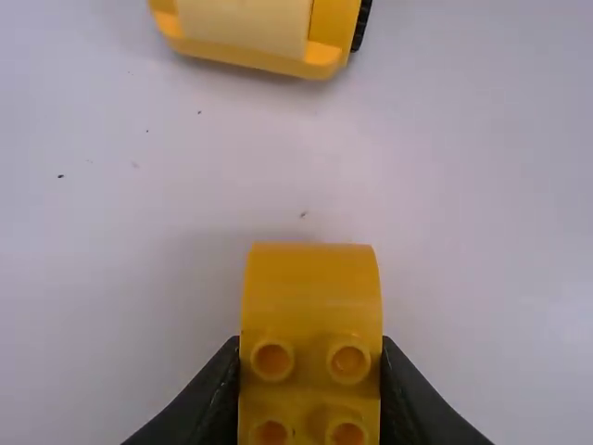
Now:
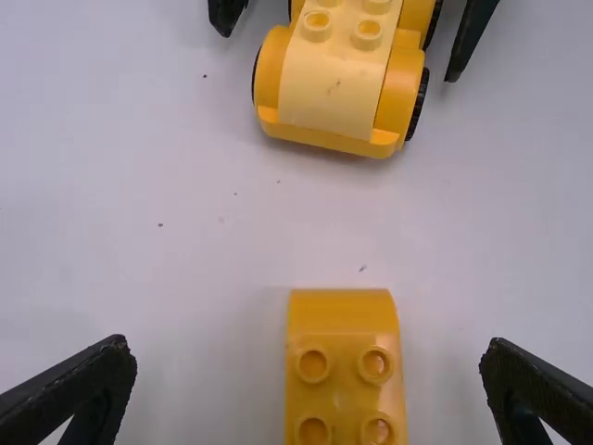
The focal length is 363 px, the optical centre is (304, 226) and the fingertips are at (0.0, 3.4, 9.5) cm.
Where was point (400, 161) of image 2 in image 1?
[347, 77]
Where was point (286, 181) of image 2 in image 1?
[206, 109]
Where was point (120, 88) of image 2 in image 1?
out of view
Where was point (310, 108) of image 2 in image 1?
[221, 17]
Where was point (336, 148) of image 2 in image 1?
[263, 68]
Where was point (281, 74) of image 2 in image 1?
out of view
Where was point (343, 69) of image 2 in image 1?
out of view
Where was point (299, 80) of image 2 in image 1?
out of view
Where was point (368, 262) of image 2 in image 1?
[311, 206]
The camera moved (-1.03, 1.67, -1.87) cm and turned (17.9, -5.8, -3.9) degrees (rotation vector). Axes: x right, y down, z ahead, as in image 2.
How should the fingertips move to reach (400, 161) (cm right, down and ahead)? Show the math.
In image 1: (347, 77)
Lens distortion: small
Without the rotation = (347, 77) rotated by (-17.9, 5.8, 3.9) degrees = (386, 201)
Parallax in y = 201 - 161 = 40 px
Pixels from centre = 201 - 226 = -25 px
Depth = (focal length × move down - pixels from centre × move ahead) / parallax = (363 × 1.67 - (-25) × (-1.87)) / 40 = (606.21 - 46.75) / 40 = 559.46 / 40 = 14.0 cm
Right of the camera = (x - centre x) × depth / focal length = (400 - 304) × 14.0 / 363 = 3.7 cm
Down from the camera = (y - centre y) × depth / focal length = (161 - 226) × 14.0 / 363 = -2.5 cm
Offset = (right, down, depth) - fingertips = (3.7, -2.5, 14.0) - (0.0, 3.4, 9.5) = (3.7, -5.9, 4.5) cm
Between the fingers? no
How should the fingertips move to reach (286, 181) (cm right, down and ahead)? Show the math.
In image 1: (206, 109)
Lens distortion: small
Without the rotation = (206, 109) rotated by (-17.9, 5.8, 3.9) degrees = (252, 223)
Parallax in y = 223 - 181 = 42 px
Pixels from centre = 223 - 226 = -3 px
Depth = (focal length × move down - pixels from centre × move ahead) / parallax = (363 × 1.67 - (-3) × (-1.87)) / 42 = (606.21 - 5.61) / 42 = 600.6 / 42 = 14.3 cm
Right of the camera = (x - centre x) × depth / focal length = (286 - 304) × 14.3 / 363 = -0.7 cm
Down from the camera = (y - centre y) × depth / focal length = (181 - 226) × 14.3 / 363 = -1.8 cm
Offset = (right, down, depth) - fingertips = (-0.7, -1.8, 14.3) - (0.0, 3.4, 9.5) = (-0.7, -5.2, 4.8) cm
Between the fingers? no
